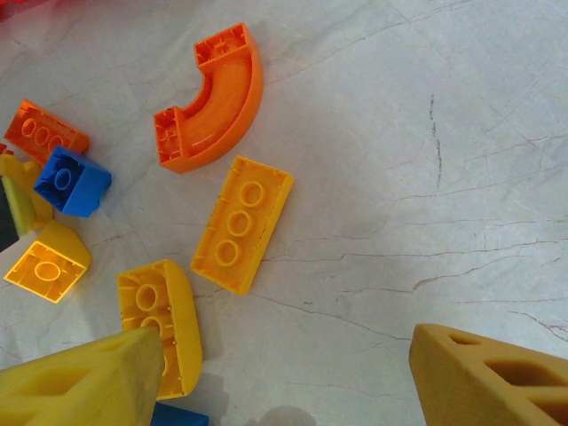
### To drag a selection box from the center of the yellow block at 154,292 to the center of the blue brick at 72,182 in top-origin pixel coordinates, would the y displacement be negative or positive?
negative

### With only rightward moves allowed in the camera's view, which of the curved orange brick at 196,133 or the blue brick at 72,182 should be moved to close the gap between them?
the blue brick

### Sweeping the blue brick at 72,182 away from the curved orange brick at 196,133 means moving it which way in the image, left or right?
left

